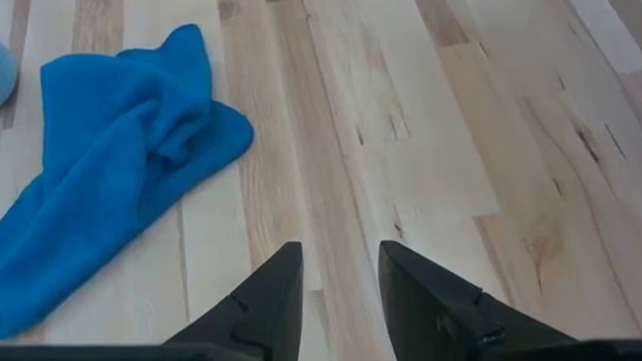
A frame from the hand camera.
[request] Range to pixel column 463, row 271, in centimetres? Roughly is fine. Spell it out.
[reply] Twenty-eight centimetres.
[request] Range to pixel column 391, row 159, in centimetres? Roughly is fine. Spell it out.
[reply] Thirty-one centimetres.
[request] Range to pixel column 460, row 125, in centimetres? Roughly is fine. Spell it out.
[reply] Thirty-three centimetres.
